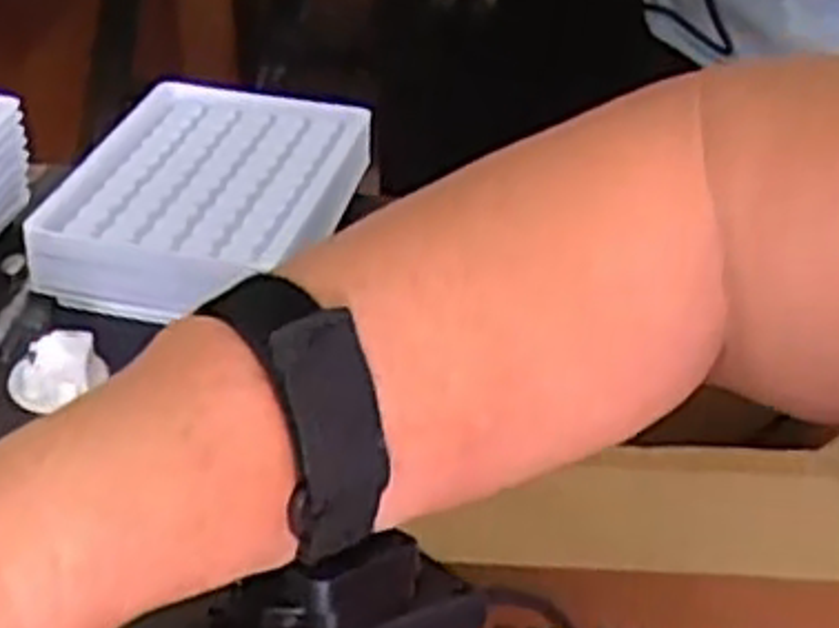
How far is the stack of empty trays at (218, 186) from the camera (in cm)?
50.2
